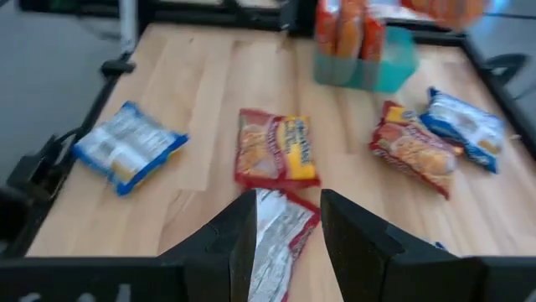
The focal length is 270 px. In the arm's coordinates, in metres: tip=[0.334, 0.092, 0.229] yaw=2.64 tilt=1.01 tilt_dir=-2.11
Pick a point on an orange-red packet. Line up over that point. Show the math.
Orange-red packet: pixel (410, 147)
Going straight down, the gripper lands at: (263, 300)
Error right in the image ≈ 0.207 m
Error up in the image ≈ 0.190 m
Image right, in the arm's axes = (cos(yaw), sin(yaw)) = (cos(2.64), sin(2.64)) = (-0.877, 0.481)
Image up, in the arm's axes = (-sin(yaw), cos(yaw)) = (-0.481, -0.877)
Move = error right * image right + error up * image up = 0.207 * (-0.877, 0.481) + 0.190 * (-0.481, -0.877) = (-0.273, -0.067) m
Goal = tip + move = (0.334, 0.092) + (-0.273, -0.067) = (0.061, 0.025) m
Length of the move = sqrt((-0.273)^2 + (-0.067)^2) = 0.281 m
Lined up before the move (within 0.02 m)? 0.281 >= 0.02, so no
